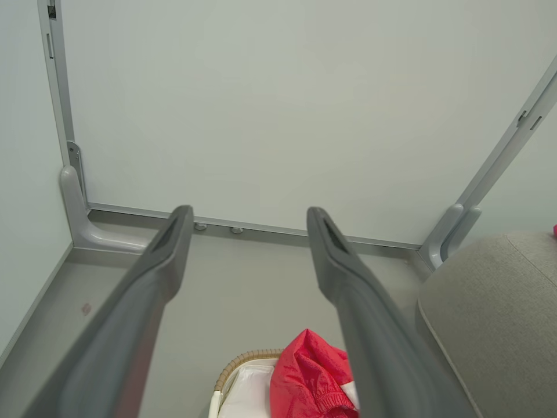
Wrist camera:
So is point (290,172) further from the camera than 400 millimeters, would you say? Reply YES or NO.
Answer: YES
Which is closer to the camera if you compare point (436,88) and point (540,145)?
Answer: point (436,88)
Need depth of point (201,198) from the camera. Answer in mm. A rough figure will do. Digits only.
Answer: 683
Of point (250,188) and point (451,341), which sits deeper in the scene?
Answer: point (250,188)
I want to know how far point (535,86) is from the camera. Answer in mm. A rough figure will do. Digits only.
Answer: 652
